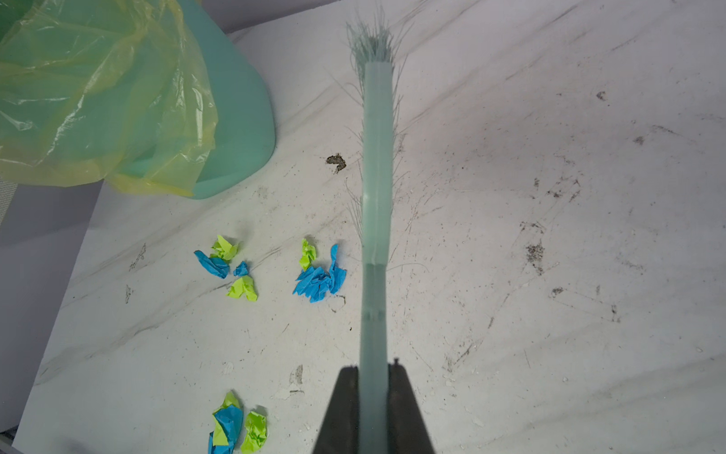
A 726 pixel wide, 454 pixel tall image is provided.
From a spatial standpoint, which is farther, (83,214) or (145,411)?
(83,214)

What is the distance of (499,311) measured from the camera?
0.291 m

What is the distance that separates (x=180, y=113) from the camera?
30.1cm

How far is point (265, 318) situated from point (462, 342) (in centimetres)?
23.7

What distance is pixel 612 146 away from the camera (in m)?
0.285

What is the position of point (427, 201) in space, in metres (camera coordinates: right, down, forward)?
(0.074, -0.028, 0.344)

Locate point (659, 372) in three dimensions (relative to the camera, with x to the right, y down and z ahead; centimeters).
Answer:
(23.4, 10.7, 23.9)

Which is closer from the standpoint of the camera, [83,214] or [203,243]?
[203,243]

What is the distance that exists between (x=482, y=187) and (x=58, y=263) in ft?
2.490

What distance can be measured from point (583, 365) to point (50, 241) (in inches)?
32.91

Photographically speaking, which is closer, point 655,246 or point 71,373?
point 655,246

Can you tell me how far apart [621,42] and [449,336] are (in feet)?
1.110

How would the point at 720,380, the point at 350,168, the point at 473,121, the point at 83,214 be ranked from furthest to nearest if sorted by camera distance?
the point at 83,214
the point at 350,168
the point at 473,121
the point at 720,380

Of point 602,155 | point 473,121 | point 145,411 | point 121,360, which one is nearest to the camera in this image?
point 602,155

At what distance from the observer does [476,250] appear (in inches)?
12.28

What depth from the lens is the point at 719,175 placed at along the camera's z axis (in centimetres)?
25.0

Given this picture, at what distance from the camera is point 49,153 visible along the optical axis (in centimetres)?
24.5

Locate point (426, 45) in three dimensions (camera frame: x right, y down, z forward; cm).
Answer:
(8.6, -22.9, 39.3)

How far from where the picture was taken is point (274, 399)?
35.9 centimetres

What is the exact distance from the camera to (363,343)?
3.44 inches

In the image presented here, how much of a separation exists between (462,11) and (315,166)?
0.275 meters

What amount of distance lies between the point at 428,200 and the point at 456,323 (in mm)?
126

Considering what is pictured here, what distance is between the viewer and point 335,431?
70mm
